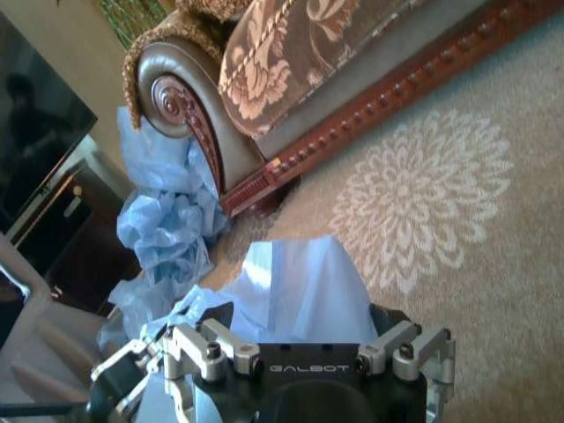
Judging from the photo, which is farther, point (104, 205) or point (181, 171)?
point (104, 205)

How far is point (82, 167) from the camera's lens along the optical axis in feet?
6.511

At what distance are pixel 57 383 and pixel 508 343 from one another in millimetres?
1762

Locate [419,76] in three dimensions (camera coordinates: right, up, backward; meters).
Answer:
(0.333, 0.261, -0.707)

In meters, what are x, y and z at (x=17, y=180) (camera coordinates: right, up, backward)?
(-1.654, 0.167, -1.751)

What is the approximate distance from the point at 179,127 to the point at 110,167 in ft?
5.113

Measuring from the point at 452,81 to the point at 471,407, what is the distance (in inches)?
25.98

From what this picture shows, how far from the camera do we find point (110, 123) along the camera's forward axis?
2.175m

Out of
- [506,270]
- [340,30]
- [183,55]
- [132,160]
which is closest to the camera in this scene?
[506,270]

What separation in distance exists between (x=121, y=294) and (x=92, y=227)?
2.757 ft

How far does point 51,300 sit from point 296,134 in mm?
1420

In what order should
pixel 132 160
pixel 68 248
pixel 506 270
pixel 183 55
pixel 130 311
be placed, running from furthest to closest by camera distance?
pixel 68 248 > pixel 132 160 > pixel 130 311 > pixel 183 55 > pixel 506 270

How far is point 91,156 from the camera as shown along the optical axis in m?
2.111

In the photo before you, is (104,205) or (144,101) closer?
(144,101)

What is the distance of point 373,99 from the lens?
0.768 metres

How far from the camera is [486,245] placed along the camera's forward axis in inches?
20.34

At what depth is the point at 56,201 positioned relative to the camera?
180.2 cm

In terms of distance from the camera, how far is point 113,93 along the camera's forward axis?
2.203m

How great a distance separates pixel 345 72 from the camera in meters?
0.750

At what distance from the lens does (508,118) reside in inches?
24.49

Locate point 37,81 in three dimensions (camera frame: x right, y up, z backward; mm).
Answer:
(-1606, 655, -1840)

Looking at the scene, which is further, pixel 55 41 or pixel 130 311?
pixel 55 41

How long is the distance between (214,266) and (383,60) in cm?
87.8
